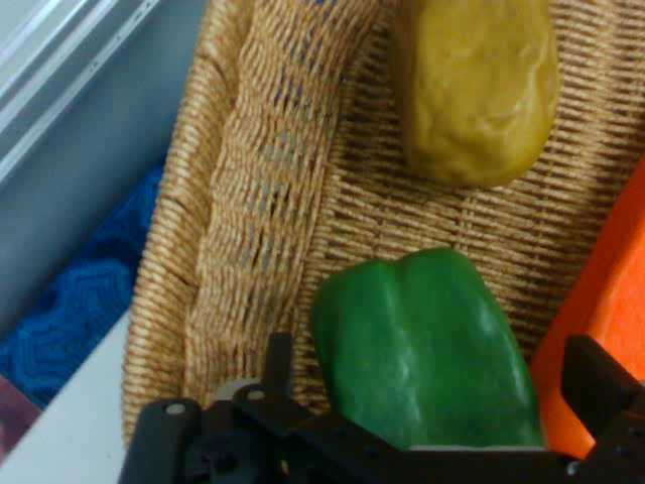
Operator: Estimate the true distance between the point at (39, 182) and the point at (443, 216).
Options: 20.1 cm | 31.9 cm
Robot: 31.9 cm
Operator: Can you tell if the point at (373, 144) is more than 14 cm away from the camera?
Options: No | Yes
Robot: Yes
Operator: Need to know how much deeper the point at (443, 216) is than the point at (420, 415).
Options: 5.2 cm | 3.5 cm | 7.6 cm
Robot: 7.6 cm
